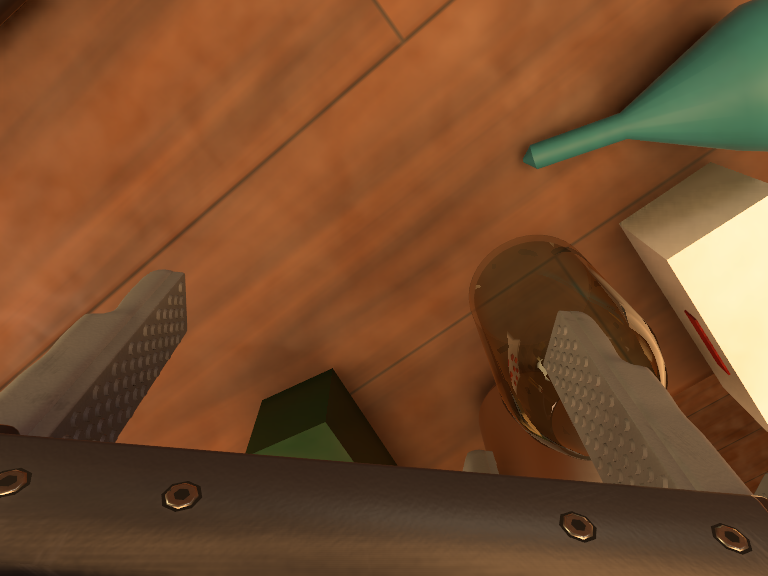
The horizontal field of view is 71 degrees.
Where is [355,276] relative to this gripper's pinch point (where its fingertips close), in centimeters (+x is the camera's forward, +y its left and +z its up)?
(12.2, 1.1, 1.6)

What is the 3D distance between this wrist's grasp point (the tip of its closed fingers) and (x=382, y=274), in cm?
12.3

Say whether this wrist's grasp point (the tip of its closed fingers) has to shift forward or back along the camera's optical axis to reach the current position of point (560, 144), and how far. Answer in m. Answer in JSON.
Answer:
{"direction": "forward", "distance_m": 0.081}

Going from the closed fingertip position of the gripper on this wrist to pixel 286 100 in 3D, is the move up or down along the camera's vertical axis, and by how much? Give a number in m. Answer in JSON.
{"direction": "up", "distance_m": 0.096}

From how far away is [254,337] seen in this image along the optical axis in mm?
301

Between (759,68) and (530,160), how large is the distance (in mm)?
90

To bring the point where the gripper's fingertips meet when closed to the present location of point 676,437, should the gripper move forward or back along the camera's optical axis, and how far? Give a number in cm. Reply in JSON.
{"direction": "back", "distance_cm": 5.4}

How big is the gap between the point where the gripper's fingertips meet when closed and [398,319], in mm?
134

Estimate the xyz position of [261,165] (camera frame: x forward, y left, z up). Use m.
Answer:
(0.260, 0.059, 0.059)

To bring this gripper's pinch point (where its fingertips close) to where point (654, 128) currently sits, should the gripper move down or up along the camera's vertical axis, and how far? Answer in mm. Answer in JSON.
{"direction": "up", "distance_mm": 77}

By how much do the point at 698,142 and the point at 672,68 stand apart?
0.032m

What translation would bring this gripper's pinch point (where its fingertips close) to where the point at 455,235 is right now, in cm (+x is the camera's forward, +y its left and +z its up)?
(11.3, -4.0, 3.7)

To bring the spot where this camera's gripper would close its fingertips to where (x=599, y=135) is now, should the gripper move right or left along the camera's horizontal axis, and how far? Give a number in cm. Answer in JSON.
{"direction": "right", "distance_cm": 9.9}

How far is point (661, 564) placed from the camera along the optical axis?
0.066 m

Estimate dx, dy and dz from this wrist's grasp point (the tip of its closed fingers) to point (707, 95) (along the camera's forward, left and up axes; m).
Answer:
(0.046, -0.129, 0.085)

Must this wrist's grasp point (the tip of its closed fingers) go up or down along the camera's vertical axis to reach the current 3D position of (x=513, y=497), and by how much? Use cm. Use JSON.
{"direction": "down", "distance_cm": 1.9}

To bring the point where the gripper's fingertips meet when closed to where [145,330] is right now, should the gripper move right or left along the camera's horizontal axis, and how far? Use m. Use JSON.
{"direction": "left", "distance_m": 0.053}

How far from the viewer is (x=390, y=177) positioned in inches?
10.38

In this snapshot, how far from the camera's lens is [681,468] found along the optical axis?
0.102 meters

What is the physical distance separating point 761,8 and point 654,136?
0.181 ft
